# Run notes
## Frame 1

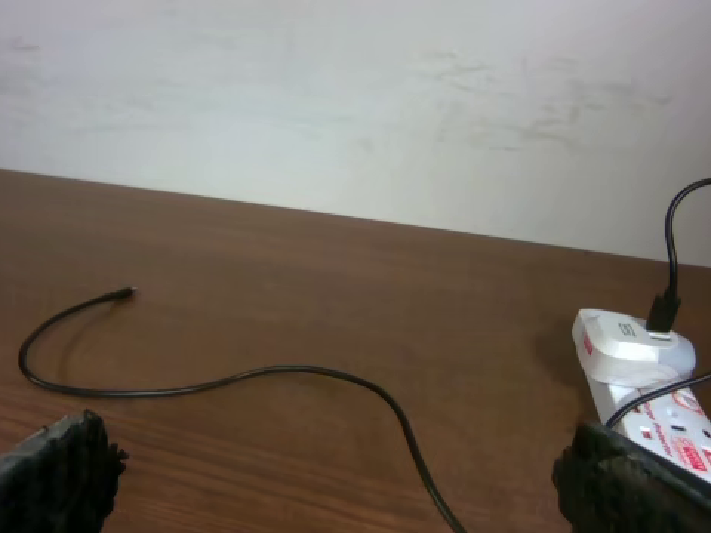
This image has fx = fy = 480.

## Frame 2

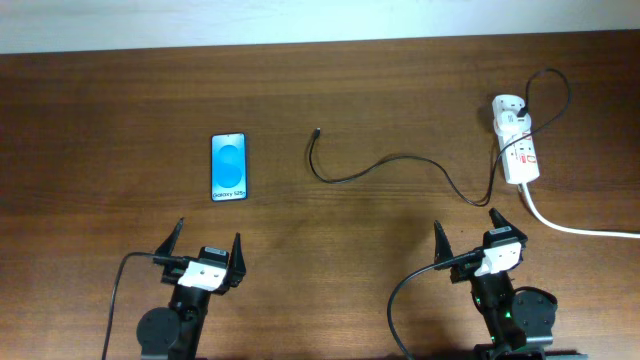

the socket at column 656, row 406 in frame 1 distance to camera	32.8 cm
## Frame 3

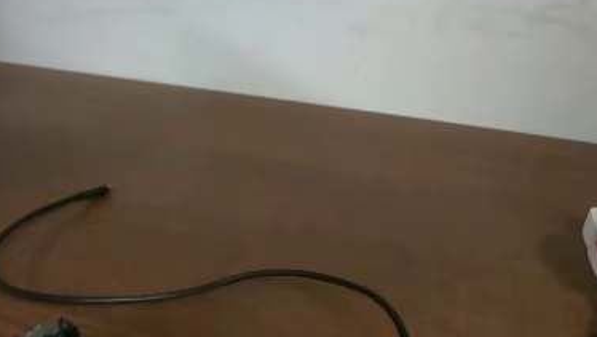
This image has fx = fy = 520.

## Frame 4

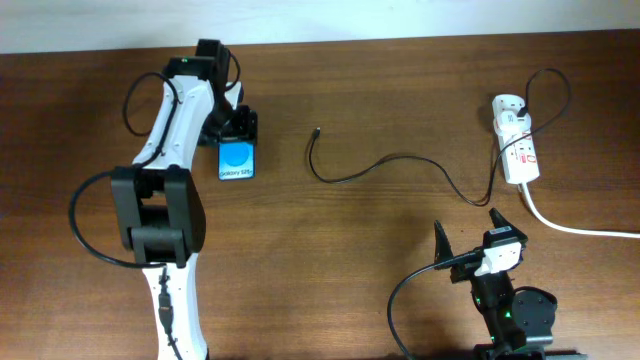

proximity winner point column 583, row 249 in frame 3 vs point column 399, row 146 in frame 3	point column 583, row 249 in frame 3
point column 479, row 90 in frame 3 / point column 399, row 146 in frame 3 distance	12.5 cm
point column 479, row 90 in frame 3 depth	58.3 cm
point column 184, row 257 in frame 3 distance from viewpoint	38.4 cm
